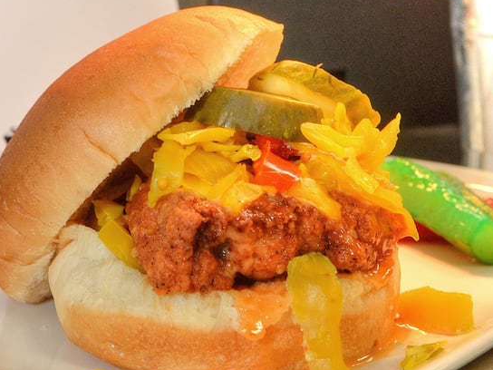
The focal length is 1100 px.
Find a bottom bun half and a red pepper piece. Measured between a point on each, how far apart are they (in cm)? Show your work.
Bottom bun half: pixel (198, 317), depth ≈ 33.1 cm
Red pepper piece: pixel (275, 170), depth ≈ 33.6 cm
Offset in the image plane ≈ 5.1 cm
Depth offset = 33.6 - 33.1 = 0.5 cm
Straight-line distance = √(offset in the image plane² + depth offset²) = √(5.1² + 0.5²) = 5.1 cm
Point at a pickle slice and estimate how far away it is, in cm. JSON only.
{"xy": [254, 111], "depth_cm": 33.6}
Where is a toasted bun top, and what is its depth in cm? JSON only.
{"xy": [107, 126], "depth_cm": 33.4}
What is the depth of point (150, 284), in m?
0.335
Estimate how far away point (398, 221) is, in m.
0.358
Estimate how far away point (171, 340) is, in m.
0.335
